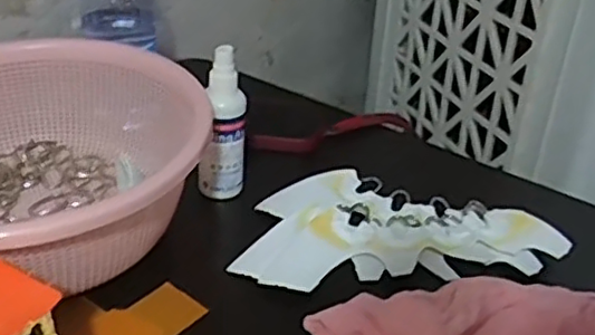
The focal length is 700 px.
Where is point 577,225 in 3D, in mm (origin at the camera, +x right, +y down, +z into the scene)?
(229, 47, 614)

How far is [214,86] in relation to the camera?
546mm

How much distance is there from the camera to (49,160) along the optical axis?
61.6 cm

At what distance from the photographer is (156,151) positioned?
59.0 cm

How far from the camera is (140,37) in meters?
0.65

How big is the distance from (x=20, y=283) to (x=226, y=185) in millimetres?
227

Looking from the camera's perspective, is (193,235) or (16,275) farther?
(193,235)

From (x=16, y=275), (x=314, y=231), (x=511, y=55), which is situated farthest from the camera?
(x=511, y=55)

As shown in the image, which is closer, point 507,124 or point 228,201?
point 228,201

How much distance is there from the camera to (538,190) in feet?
2.10

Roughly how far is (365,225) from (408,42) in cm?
47.4

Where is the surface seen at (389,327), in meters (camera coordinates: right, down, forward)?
(0.055, 0.098, 0.440)

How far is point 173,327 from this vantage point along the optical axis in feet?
1.51

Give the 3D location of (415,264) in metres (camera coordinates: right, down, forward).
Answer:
(0.083, 0.068, 0.514)

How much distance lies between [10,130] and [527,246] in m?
0.44

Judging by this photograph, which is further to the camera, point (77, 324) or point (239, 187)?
point (239, 187)

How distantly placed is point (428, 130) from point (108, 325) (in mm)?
600

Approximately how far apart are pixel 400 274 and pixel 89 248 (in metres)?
0.22

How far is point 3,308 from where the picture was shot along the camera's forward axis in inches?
14.56

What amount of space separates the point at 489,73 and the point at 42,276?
22.32 inches

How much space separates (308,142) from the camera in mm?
648

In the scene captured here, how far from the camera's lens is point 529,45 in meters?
0.75

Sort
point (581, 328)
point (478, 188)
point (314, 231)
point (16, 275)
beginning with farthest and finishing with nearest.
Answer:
point (478, 188) → point (314, 231) → point (581, 328) → point (16, 275)
